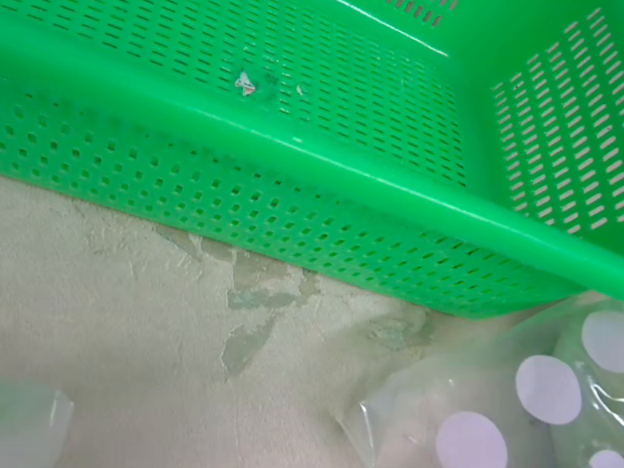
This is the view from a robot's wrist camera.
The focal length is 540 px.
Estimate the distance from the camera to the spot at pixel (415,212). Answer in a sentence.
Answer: The camera sees the spot at pixel (415,212) at a depth of 17.2 centimeters.
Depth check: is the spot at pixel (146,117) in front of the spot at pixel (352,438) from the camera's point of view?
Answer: Yep
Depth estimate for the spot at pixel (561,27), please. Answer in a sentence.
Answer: The depth of the spot at pixel (561,27) is 36.0 centimeters.
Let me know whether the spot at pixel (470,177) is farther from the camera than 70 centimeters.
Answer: Nope
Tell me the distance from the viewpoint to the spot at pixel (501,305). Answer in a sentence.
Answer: Measured from the camera, the spot at pixel (501,305) is 25.5 centimeters away.
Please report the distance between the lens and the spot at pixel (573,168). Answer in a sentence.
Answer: By my estimate, the spot at pixel (573,168) is 31.0 centimeters from the camera.
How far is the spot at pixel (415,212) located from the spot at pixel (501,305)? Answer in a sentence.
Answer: The spot at pixel (415,212) and the spot at pixel (501,305) are 10.7 centimeters apart.
